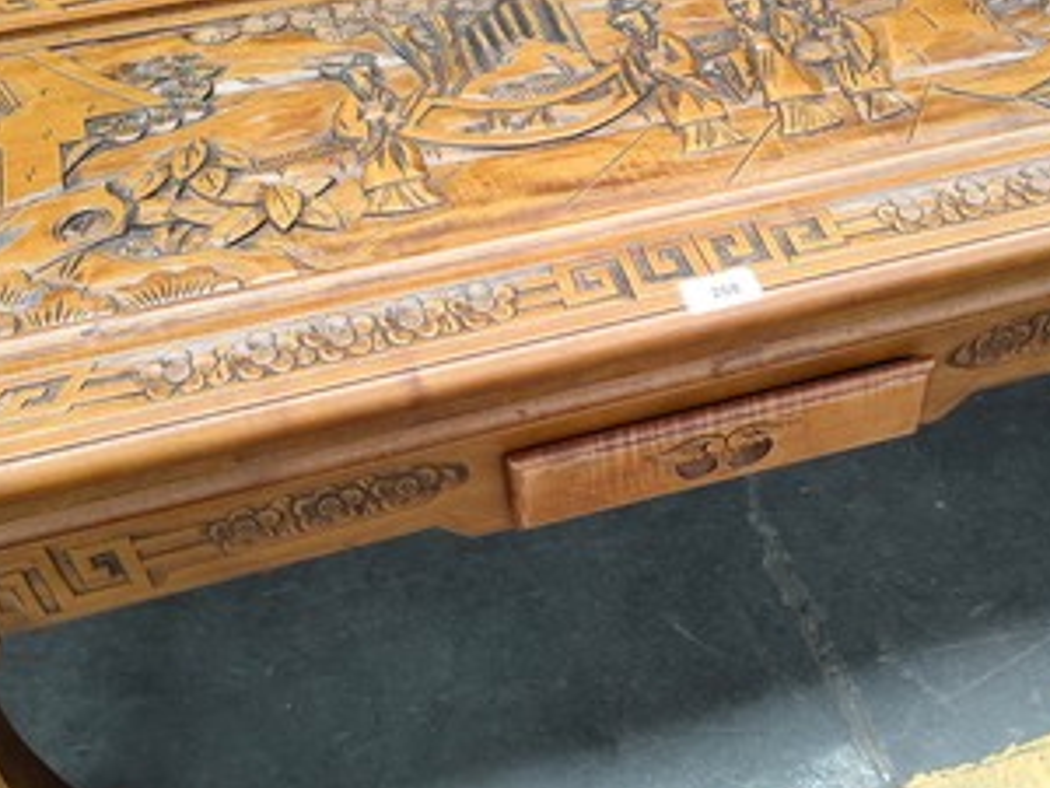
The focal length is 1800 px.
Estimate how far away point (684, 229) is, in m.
1.080
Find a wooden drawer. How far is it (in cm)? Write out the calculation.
Location: (715, 443)
Edges: (509, 495), (925, 390)
Apparent span = √((925 - 509)² + (495 - 390)²) = 429 px
Actual span ≈ 26.2 cm
Distance from the camera = focal length × actual span / apparent span = 1800 × 26.2 / 429 = 109.9 cm
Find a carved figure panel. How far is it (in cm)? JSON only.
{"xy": [537, 96], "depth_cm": 118.2}
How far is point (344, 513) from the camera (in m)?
1.074
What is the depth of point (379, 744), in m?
1.351
